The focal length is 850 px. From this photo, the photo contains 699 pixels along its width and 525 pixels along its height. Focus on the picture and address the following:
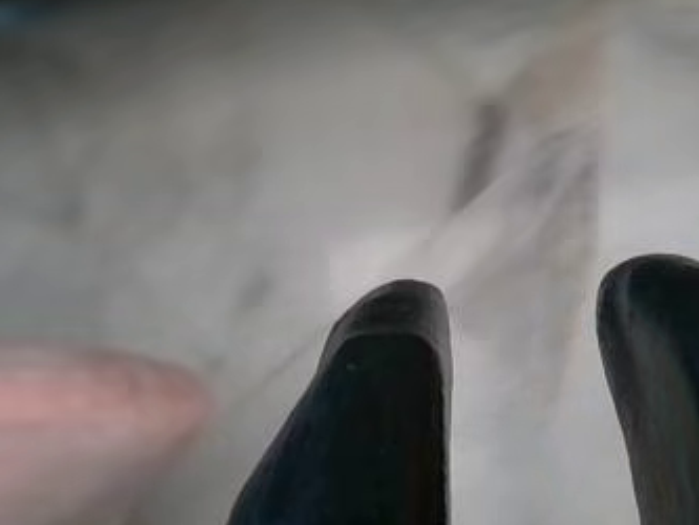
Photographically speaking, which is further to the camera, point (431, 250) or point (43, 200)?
point (43, 200)

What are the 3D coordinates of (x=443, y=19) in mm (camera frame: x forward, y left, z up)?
(842, -95, 246)

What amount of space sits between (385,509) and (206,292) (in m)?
0.765

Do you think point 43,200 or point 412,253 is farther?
point 43,200

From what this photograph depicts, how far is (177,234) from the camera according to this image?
83.5cm

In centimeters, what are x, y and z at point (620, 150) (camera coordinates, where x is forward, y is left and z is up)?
(77.9, -25.4, 10.7)

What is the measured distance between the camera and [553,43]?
2.697 ft

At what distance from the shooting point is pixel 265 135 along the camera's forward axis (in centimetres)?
84.2

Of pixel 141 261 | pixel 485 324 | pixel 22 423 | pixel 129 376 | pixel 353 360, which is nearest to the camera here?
pixel 353 360

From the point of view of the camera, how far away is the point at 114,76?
0.879m

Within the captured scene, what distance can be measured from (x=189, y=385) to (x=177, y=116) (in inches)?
19.26

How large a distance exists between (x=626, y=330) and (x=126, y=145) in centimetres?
82.7

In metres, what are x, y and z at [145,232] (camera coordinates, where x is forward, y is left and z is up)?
(0.841, 0.201, 0.032)

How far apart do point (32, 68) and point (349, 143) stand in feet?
1.145

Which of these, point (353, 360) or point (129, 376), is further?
point (129, 376)

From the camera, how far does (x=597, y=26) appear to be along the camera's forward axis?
0.822 m

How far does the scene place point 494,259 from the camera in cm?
75.5

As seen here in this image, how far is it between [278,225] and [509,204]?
8.70 inches

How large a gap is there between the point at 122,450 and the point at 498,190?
1.592 ft

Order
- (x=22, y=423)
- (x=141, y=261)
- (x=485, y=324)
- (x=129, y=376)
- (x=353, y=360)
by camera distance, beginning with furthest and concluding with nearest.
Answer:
(x=141, y=261)
(x=485, y=324)
(x=129, y=376)
(x=22, y=423)
(x=353, y=360)

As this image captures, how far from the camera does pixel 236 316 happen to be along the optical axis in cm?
79.8

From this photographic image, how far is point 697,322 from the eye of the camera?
0.243 ft

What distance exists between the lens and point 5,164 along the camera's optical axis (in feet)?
2.893
